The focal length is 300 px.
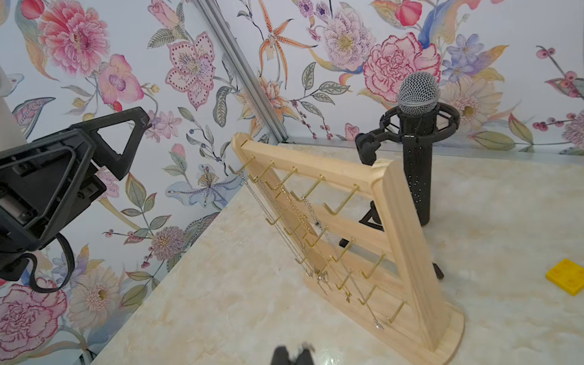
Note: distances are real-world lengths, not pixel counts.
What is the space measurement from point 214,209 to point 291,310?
1.483 feet

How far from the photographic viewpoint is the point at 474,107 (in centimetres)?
53.0

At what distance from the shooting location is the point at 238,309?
56.4 centimetres

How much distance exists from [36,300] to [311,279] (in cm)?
58.8

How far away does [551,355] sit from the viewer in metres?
0.317

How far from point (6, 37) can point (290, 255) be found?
2.097 feet

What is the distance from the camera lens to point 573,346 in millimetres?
315

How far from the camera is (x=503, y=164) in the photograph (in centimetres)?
51.3

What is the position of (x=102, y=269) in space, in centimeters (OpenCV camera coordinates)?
(-44.7, 19.2, 70.0)

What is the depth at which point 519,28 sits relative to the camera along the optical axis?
0.422 metres

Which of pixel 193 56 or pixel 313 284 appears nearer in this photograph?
pixel 313 284

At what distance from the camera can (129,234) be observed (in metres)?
0.732

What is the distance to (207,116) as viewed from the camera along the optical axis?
83.1cm

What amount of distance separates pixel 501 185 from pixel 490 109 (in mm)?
124

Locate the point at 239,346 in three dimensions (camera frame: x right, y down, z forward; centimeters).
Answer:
(-9.2, 26.4, 50.6)

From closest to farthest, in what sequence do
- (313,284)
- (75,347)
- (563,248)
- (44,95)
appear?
(563,248), (313,284), (44,95), (75,347)

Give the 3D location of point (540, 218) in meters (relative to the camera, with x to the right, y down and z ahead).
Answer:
(0.349, 0.048, 0.422)

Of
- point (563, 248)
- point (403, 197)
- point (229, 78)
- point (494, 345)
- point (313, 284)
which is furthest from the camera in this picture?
point (229, 78)

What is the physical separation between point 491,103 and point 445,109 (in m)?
0.177

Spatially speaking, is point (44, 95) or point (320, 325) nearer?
point (320, 325)

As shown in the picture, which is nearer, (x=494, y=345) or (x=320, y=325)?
(x=494, y=345)

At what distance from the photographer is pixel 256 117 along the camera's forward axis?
93.9 cm

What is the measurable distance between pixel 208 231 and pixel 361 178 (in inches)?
25.07
